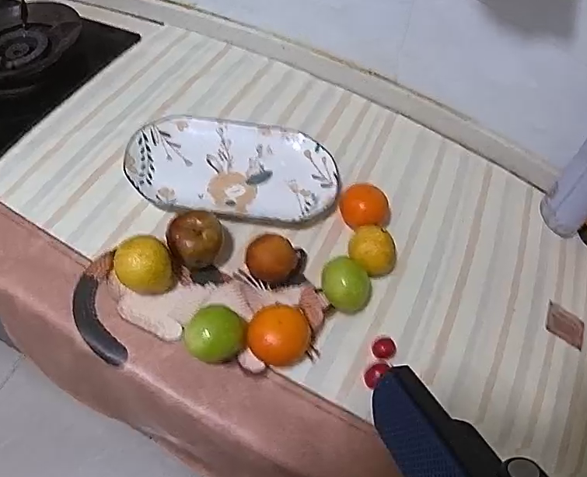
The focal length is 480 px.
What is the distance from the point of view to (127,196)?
1.902ft

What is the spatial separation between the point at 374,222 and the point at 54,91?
524 mm

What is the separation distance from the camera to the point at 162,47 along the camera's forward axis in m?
0.76

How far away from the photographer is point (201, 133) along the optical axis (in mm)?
642

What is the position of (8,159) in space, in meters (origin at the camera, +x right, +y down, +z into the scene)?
(-0.395, -0.113, 0.577)

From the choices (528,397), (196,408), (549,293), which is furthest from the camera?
(549,293)

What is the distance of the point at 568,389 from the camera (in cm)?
54.6

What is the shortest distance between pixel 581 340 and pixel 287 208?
0.47 meters

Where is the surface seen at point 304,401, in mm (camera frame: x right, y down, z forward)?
(17, 169, 481)

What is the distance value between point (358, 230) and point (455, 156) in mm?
280

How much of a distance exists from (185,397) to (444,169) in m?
0.50

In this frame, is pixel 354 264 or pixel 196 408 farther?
pixel 354 264

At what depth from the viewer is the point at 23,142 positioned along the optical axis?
599 millimetres

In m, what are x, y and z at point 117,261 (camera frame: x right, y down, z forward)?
(-0.184, 0.024, 0.477)

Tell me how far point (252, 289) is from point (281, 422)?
15.5 cm

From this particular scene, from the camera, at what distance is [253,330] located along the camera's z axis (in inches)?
18.74

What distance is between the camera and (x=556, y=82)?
60.3 cm

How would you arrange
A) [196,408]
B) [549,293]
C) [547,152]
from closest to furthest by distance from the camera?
[196,408], [549,293], [547,152]

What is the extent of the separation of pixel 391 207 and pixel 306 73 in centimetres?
29.0

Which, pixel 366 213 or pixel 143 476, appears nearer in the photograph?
pixel 366 213

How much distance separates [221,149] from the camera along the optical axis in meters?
0.64

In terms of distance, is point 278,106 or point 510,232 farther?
point 278,106

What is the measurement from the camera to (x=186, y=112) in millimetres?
681
